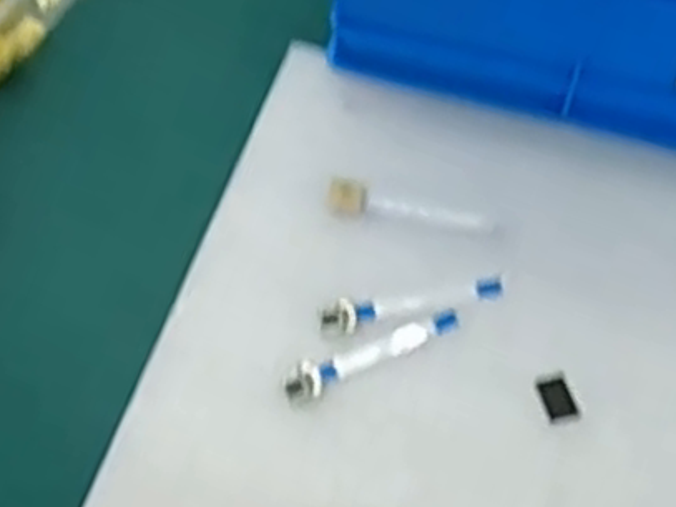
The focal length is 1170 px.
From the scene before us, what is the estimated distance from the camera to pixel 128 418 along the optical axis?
0.361 metres

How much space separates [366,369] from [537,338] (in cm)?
5.5

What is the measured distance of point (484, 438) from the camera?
36.0 cm

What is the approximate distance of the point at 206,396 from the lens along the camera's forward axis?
36.6 cm

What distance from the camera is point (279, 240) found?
390 millimetres

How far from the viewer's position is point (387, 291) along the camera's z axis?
1.252ft

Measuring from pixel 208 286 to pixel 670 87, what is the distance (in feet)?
0.546

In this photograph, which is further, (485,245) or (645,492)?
(485,245)

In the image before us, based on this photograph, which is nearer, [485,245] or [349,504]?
[349,504]

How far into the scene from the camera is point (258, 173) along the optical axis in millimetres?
402

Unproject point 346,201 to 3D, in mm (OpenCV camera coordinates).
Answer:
(3, -18, 397)

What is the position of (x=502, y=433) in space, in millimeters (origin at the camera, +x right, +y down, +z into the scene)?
(50, 55, 361)

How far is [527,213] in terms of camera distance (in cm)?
39.6

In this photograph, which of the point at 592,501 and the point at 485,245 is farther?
the point at 485,245

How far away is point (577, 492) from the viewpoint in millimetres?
352

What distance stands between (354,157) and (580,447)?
0.123 metres

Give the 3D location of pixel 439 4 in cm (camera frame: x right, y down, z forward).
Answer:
(3.4, -8.5, 39.8)

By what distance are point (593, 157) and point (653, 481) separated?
0.114m

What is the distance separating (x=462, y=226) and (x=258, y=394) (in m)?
0.090

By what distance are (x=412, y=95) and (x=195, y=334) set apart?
0.120 m

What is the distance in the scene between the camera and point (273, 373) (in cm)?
36.9
